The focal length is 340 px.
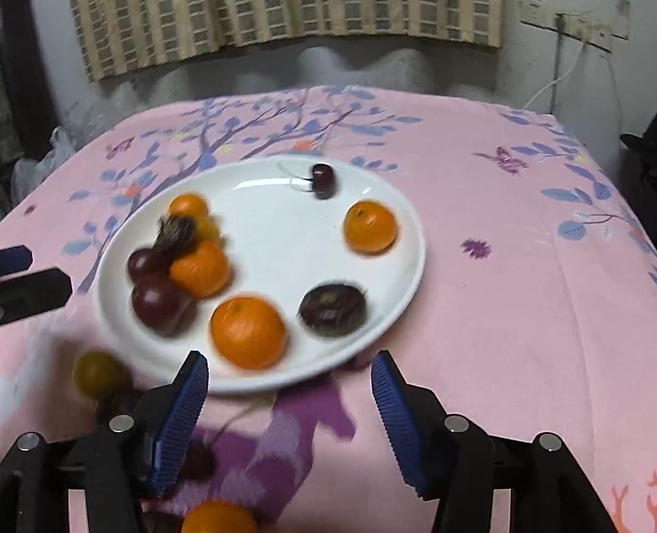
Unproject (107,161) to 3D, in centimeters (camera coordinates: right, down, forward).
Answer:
(-37.1, -18.4, 46.8)

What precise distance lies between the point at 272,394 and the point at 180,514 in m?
0.092

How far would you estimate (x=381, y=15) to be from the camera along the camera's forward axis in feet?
2.470

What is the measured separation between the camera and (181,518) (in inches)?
5.16

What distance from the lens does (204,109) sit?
1.892ft

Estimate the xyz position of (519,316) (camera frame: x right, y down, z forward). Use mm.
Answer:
(137, 35, 213)

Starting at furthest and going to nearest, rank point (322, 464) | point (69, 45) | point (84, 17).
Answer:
point (69, 45) > point (84, 17) > point (322, 464)

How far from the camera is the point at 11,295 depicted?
0.088 meters

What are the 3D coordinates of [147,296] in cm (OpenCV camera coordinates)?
(-11.6, 1.9, 19.6)

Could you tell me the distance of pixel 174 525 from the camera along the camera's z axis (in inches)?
4.89

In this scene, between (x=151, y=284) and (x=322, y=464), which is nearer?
(x=322, y=464)

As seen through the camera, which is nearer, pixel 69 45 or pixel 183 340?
pixel 183 340

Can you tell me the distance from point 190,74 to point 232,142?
821 mm

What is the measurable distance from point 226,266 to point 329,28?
87.1 cm

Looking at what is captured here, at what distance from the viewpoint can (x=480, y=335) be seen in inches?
8.15

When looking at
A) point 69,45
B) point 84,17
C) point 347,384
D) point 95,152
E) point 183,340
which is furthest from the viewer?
point 69,45

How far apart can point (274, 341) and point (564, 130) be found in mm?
577

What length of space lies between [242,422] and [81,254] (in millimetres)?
276

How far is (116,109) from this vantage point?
107.4cm

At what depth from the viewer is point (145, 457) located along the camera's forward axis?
0.200 feet

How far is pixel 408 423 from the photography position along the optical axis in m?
0.082

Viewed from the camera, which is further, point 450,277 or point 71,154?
point 71,154

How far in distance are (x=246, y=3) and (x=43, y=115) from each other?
116.2 cm
